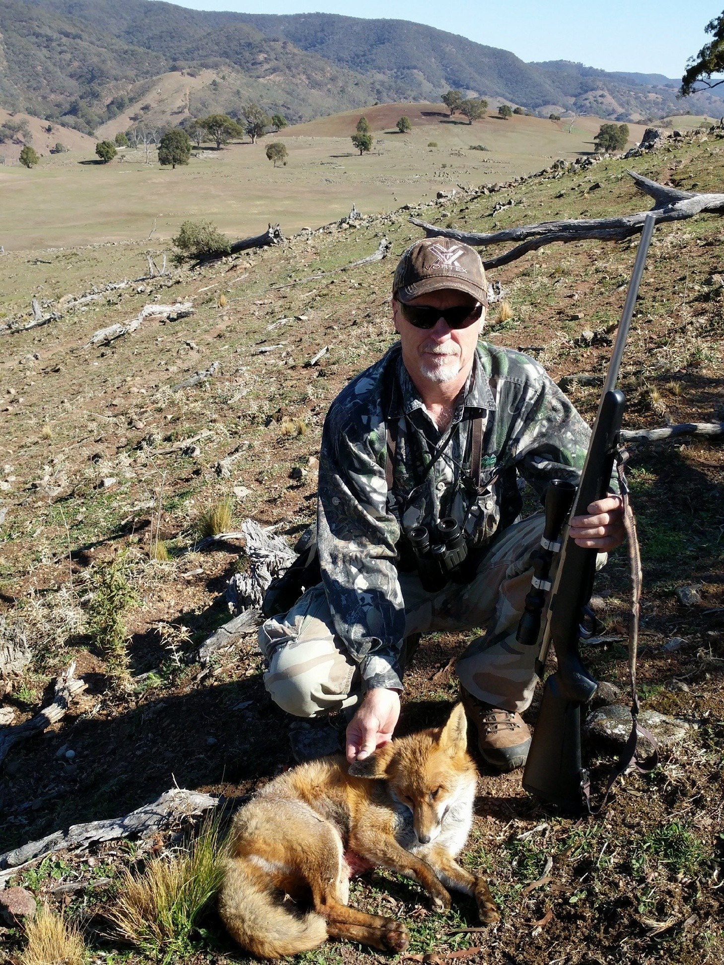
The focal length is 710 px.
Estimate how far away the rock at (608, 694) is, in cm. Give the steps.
Opposite edges: (593, 695), (621, 695)
Physical size ≈ 13.5 cm
Size in the image = 621 − 593 = 28 px
Depth = focal length × physical size / size in the image = 710 × 13.5 / 28 = 342.3 cm
